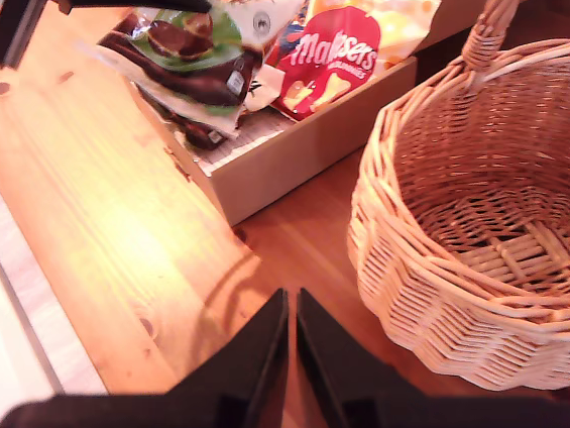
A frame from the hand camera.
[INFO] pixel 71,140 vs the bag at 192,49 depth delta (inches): 7.5
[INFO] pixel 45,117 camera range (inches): 20.1
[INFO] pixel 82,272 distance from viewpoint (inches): 15.1
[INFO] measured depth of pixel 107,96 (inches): 20.4
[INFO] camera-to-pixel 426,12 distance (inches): 13.8
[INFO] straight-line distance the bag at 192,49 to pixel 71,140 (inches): 10.0
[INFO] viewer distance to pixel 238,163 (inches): 13.4
